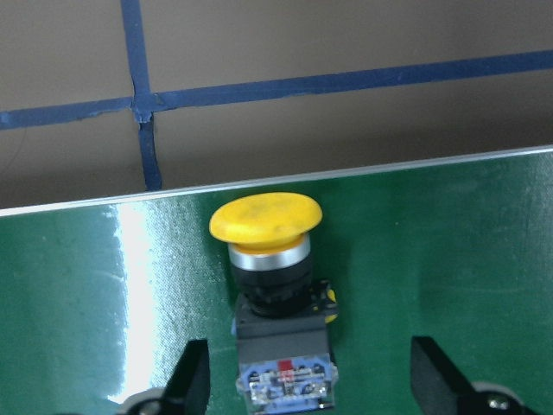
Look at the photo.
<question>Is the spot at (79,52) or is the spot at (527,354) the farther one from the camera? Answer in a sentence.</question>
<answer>Between the spot at (79,52) and the spot at (527,354), the one lying at greater depth is the spot at (79,52).</answer>
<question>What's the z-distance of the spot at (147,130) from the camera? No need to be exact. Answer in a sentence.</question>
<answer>The image puts the spot at (147,130) at a depth of 22 centimetres.</answer>
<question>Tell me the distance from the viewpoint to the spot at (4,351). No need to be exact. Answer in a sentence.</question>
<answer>By my estimate, the spot at (4,351) is 17 centimetres from the camera.</answer>
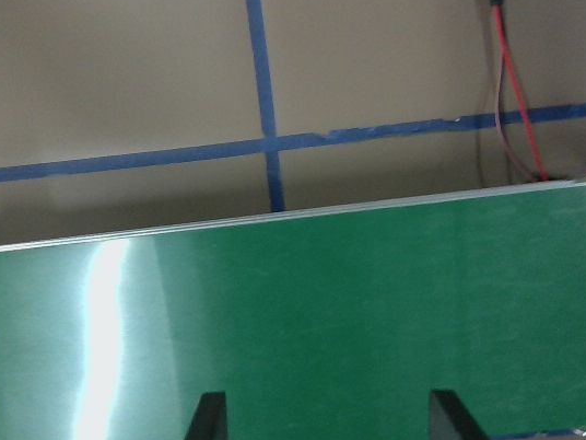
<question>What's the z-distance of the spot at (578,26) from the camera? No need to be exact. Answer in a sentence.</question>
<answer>The image puts the spot at (578,26) at a depth of 34 centimetres.</answer>
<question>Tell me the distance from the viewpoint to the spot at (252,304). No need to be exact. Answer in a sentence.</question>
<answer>By my estimate, the spot at (252,304) is 30 centimetres from the camera.</answer>
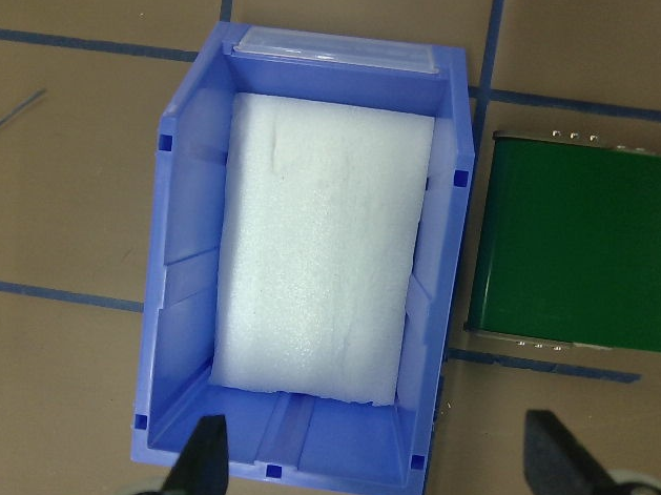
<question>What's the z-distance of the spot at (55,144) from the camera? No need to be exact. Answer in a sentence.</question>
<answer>The image puts the spot at (55,144) at a depth of 46 centimetres.</answer>
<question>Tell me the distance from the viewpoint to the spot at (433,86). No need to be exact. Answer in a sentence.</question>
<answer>By my estimate, the spot at (433,86) is 38 centimetres from the camera.</answer>
